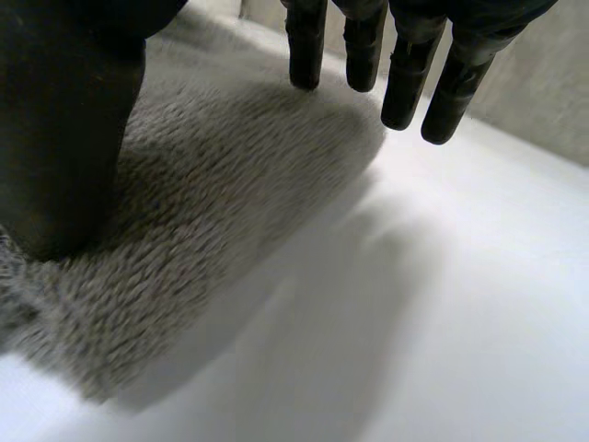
Under 170 cm from the camera, pixel (277, 16)? True or false?
Answer: true
What's the range from the camera to pixel (507, 133), in centimeters? Tell me briefly.
Answer: I'd estimate 53.5 cm.
I want to know how far pixel (486, 102) is from the camera. (Unit: centimeters) Tell me briefly.
Answer: Its depth is about 54.8 cm.
